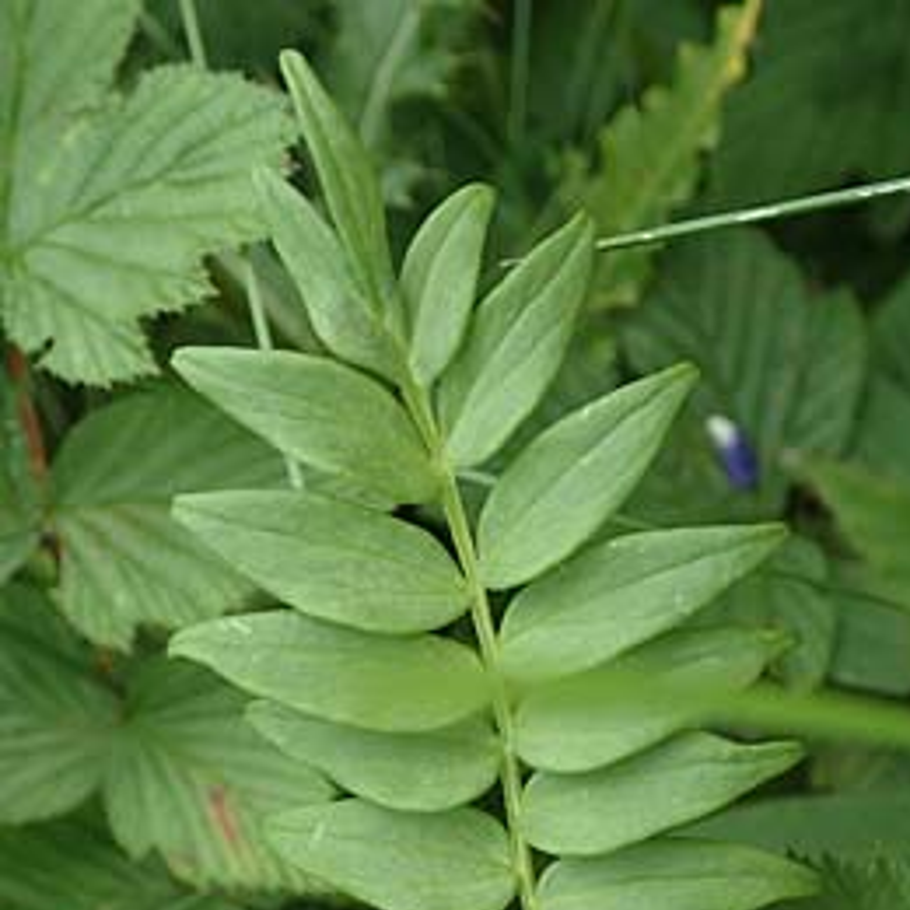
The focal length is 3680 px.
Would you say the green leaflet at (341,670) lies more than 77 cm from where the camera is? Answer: no
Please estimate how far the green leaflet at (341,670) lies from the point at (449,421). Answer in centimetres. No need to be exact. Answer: 3
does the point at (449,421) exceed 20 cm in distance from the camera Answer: yes
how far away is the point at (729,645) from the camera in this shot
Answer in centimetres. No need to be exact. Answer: 36
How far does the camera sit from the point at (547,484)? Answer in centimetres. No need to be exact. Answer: 36
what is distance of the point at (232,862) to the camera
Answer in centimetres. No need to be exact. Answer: 48
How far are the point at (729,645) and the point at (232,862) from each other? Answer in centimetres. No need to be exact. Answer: 13
